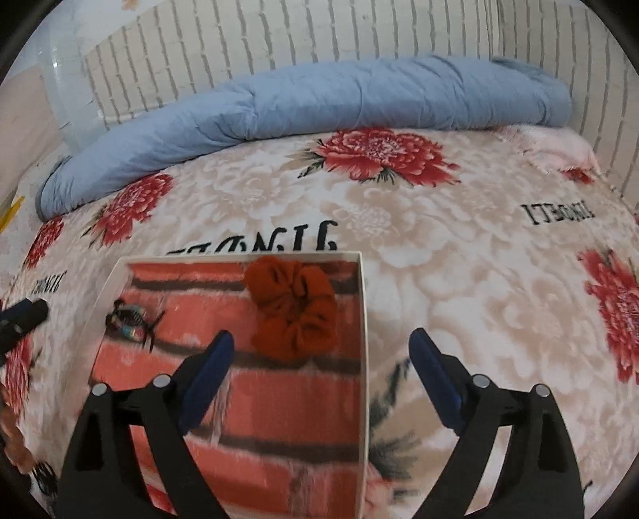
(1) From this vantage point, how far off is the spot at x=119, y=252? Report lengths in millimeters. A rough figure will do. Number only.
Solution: 328
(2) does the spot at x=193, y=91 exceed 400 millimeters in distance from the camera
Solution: yes
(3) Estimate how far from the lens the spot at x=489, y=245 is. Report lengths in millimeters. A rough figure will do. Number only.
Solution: 251
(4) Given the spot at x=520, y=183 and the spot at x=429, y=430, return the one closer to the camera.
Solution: spot at x=429, y=430
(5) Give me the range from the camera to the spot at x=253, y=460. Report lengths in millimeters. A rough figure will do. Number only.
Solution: 143
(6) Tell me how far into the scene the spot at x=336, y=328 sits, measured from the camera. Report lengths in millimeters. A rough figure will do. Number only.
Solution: 217
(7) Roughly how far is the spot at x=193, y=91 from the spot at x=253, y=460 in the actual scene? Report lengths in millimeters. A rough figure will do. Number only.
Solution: 1097
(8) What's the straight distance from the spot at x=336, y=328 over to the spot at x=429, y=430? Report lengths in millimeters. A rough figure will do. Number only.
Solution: 124
